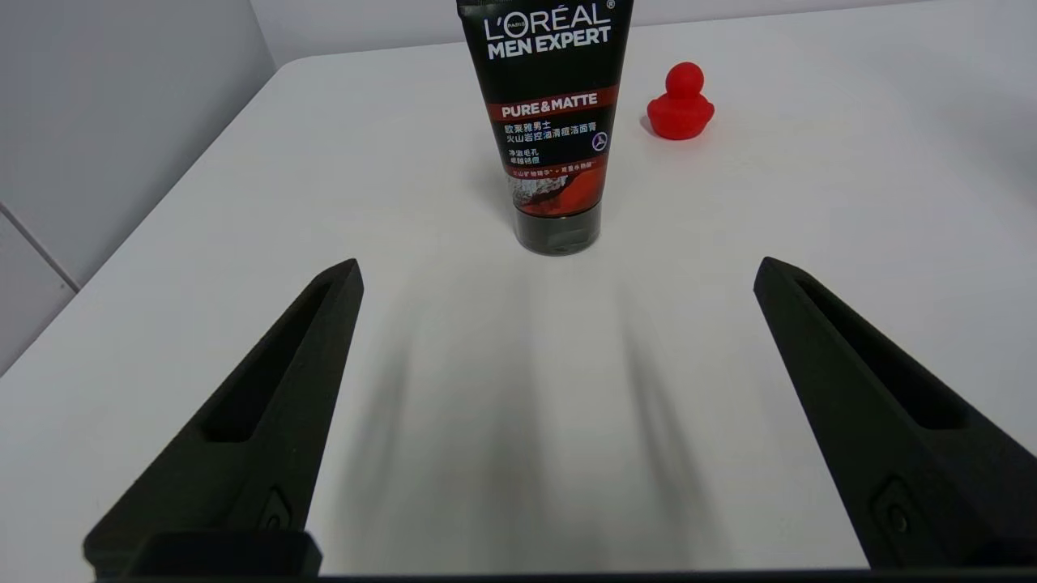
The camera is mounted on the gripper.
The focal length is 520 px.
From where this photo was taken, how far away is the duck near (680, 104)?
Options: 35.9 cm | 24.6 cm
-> 35.9 cm
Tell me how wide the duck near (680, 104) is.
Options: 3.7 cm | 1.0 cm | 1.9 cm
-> 3.7 cm
